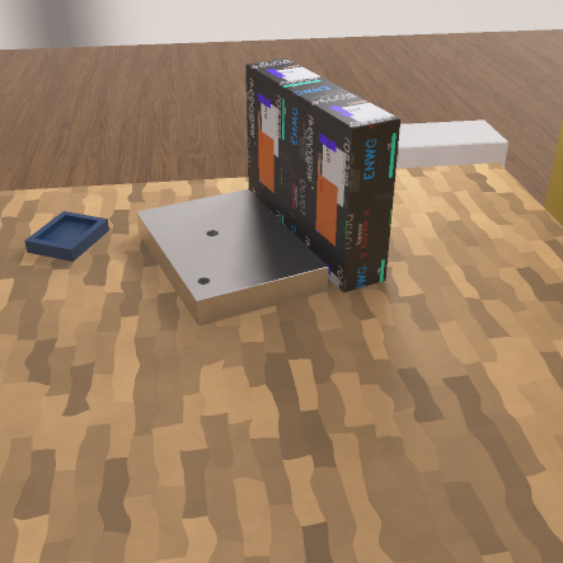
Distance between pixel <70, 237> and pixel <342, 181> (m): 0.346 m
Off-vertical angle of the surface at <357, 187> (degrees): 0°
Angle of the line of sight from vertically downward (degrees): 57°
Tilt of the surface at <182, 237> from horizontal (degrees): 0°
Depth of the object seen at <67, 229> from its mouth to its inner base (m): 0.008 m
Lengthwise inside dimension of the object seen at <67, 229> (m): 0.063 m
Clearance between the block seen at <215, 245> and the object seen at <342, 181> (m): 0.008 m
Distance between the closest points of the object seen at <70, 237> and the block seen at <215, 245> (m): 0.039 m
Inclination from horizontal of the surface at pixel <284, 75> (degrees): 0°
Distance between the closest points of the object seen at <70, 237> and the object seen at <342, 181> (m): 0.184 m
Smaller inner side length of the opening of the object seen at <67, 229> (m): 0.047 m
